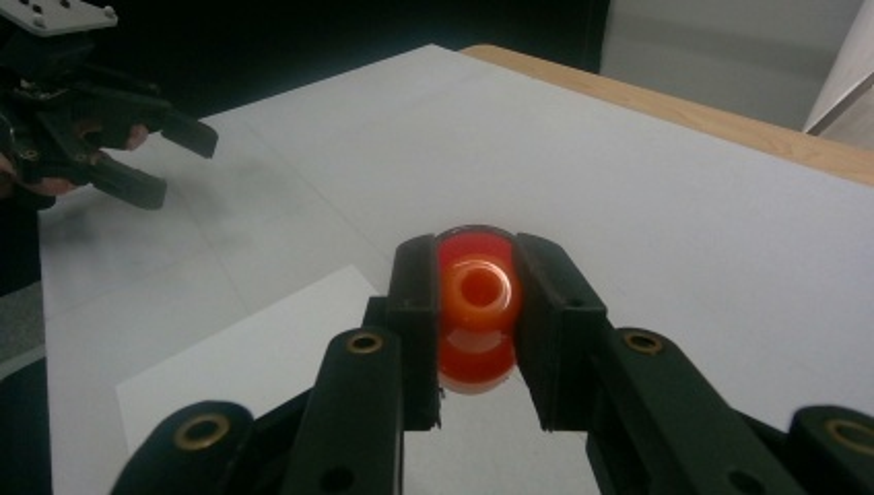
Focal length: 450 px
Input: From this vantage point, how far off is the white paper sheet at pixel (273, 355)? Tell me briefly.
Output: Its depth is about 25.0 centimeters.
